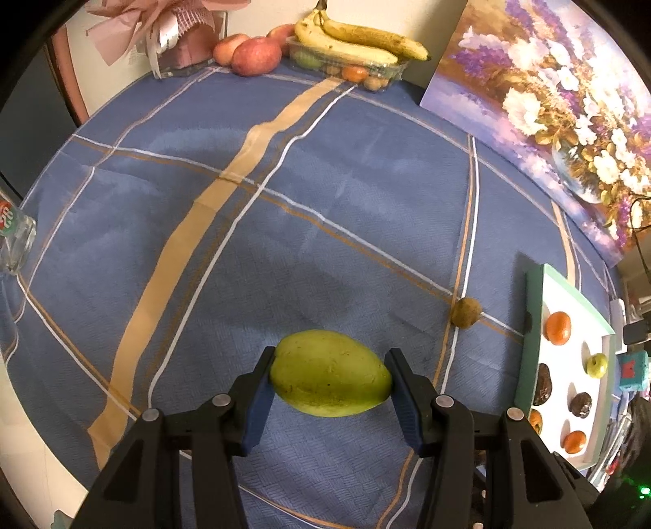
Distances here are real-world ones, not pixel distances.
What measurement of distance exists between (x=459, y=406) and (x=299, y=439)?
113mm

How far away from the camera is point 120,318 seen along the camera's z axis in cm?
14.2

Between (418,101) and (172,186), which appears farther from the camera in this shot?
(418,101)

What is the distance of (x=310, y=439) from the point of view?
0.468 ft

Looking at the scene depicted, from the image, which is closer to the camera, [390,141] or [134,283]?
[134,283]

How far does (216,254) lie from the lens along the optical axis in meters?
0.172

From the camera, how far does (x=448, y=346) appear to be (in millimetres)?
180

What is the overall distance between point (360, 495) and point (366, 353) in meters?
0.126

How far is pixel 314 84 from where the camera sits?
0.269 meters

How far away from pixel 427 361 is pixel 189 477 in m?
0.196

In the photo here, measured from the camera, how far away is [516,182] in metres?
0.277

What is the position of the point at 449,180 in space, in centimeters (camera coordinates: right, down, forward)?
(13.5, -11.7, 23.8)

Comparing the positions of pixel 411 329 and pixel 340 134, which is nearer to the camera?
pixel 411 329

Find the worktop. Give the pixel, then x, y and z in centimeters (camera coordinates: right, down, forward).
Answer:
[285,195], at (-3.7, -7.6, 19.7)

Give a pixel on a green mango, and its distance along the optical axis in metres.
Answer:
(330, 374), 0.090 metres

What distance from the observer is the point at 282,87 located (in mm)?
257

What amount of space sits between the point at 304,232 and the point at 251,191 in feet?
0.200

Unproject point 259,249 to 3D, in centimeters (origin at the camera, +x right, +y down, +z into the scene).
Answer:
(-5.1, -2.7, 17.9)

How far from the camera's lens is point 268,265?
0.176 meters

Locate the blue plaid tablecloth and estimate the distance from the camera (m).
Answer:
(326, 195), 0.203 m
